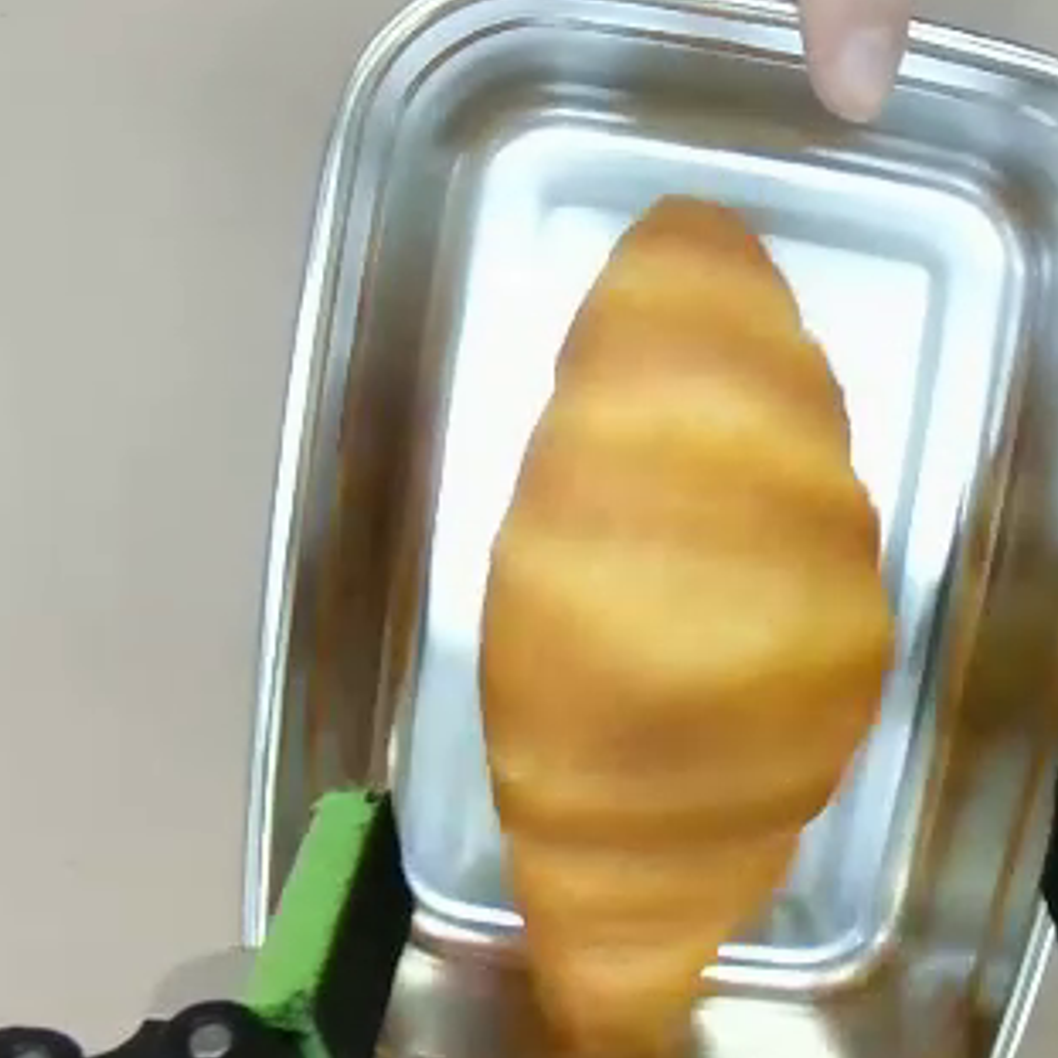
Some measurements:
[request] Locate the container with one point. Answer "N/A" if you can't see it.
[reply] (x=352, y=287)
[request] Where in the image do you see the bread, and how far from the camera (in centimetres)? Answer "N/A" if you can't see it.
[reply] (x=682, y=607), 17.2 centimetres
